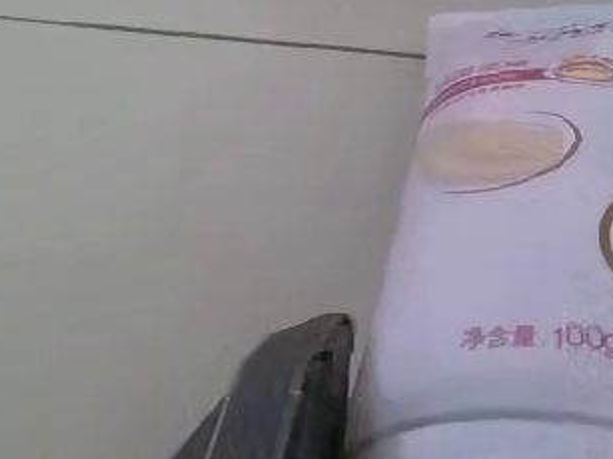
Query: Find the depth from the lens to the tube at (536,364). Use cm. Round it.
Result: 7 centimetres
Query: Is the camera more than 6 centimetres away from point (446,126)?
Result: yes
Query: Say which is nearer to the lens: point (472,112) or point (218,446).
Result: point (218,446)
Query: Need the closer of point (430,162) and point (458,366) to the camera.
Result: point (458,366)
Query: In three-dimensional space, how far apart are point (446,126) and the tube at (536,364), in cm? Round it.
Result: 6 centimetres
